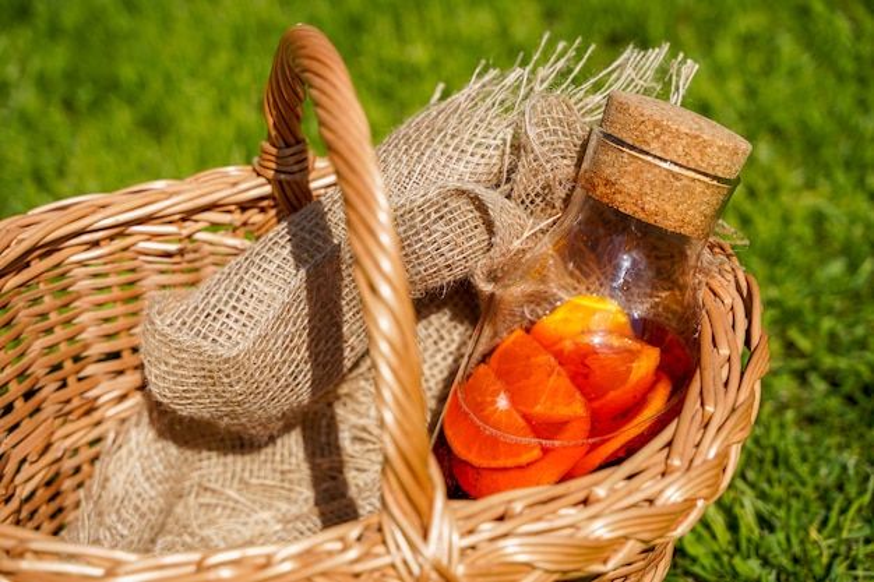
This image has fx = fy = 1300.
Q1. What is the distance between the camera and the glass bottle in cm? A rough figure will do. Answer in a sentence.
A1. In camera coordinates, the glass bottle has a depth of 60 cm.

Q2. What is the distance between the camera and the woven wicker basket handle in cm? A rough figure will do. Answer in a sentence.
A2. In camera coordinates, the woven wicker basket handle has a depth of 50 cm.

Q3. What is the distance between the camera and the orange slice seen at (x=531, y=471) in cm? A rough figure will do. Answer in a sentence.
A3. In camera coordinates, the orange slice seen at (x=531, y=471) has a depth of 58 cm.

